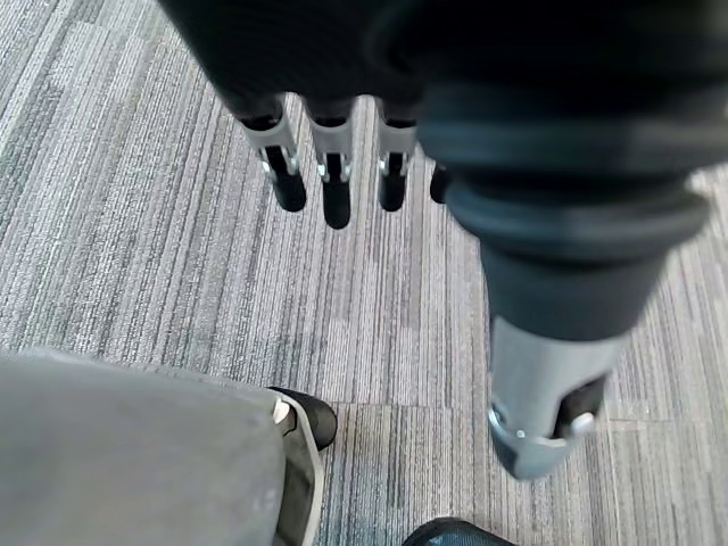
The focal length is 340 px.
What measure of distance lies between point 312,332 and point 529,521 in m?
0.412

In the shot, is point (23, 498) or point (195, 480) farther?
point (195, 480)

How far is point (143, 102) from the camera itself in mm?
479

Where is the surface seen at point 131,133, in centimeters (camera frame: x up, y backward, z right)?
(20.0, -46.4, -32.6)

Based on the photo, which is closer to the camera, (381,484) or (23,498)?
(23,498)

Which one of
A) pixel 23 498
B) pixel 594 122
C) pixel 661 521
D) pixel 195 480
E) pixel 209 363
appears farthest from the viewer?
pixel 661 521

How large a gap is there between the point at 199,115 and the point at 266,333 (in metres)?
0.332

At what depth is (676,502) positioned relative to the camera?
1.935 feet

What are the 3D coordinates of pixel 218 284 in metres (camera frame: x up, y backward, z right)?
(-0.004, -0.448, -0.201)

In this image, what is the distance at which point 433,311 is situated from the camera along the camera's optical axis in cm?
53.1

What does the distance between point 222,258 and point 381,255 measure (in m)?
0.226

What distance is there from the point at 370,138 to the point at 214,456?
55.3 cm

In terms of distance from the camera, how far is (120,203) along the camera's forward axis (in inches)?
17.29

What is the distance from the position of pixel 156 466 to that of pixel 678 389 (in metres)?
0.876

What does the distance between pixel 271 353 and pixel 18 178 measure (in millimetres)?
371

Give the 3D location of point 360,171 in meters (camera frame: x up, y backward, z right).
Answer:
(0.180, -0.559, -0.022)

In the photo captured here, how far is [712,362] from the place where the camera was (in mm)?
726

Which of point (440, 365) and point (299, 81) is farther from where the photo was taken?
point (440, 365)

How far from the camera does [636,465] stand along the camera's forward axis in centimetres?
57.9

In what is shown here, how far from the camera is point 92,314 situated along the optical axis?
398mm

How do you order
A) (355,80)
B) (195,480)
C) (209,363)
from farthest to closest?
(209,363), (195,480), (355,80)

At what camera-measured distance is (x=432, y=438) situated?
47.8 cm

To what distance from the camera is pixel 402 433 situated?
0.466m
